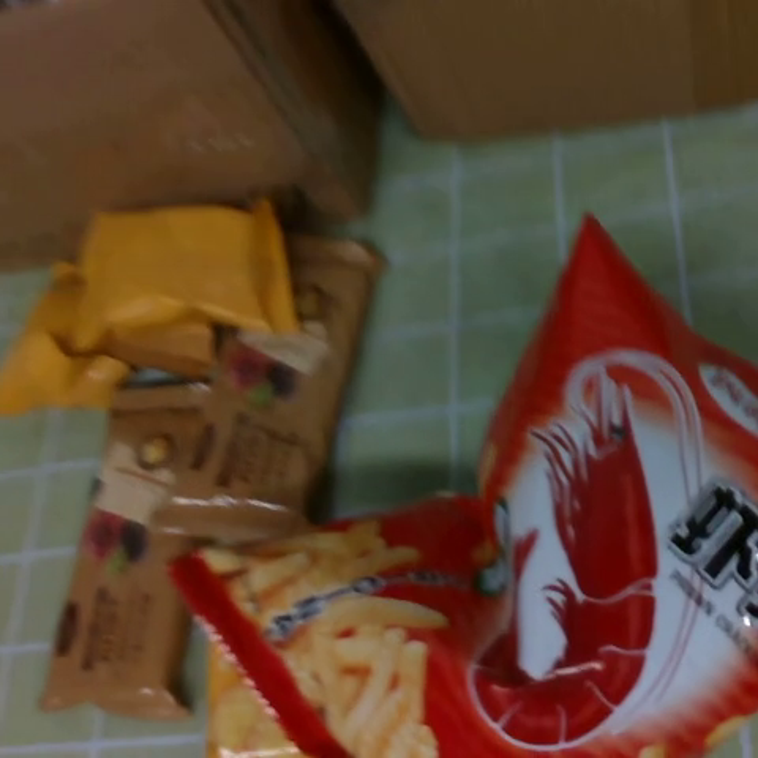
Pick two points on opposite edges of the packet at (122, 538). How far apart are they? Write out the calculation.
True span ≈ 13.9 cm
Edge pixels: (114, 711), (130, 389)
Span in the image = √((130 − 114)² + (711 − 389)²) = 322 px
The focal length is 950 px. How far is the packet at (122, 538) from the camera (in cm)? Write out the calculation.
Depth = focal length × true span / span in the image = 950 × 13.9 / 322 = 41.0 cm
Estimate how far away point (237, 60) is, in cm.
35.9
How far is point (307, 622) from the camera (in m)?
0.288
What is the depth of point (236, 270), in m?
0.405
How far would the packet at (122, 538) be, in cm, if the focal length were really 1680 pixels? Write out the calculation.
Depth = focal length × true span / span in the image = 1680 × 13.9 / 322 = 72.5 cm
